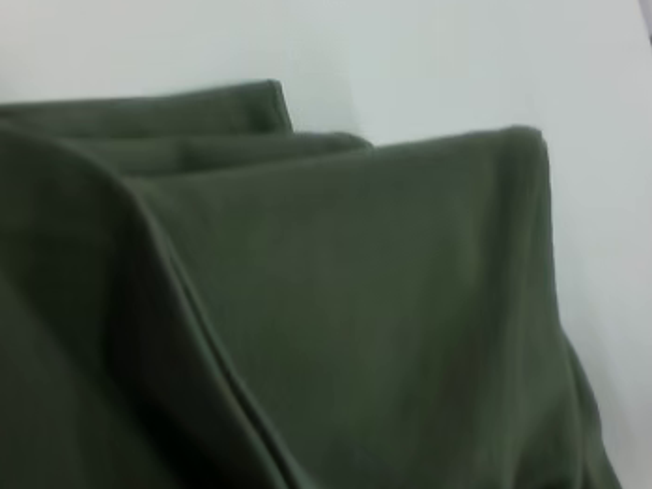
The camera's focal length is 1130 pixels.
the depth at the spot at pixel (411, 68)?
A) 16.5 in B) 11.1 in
A
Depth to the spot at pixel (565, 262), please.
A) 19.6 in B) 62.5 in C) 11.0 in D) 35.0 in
A
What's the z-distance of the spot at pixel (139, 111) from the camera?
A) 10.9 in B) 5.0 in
A
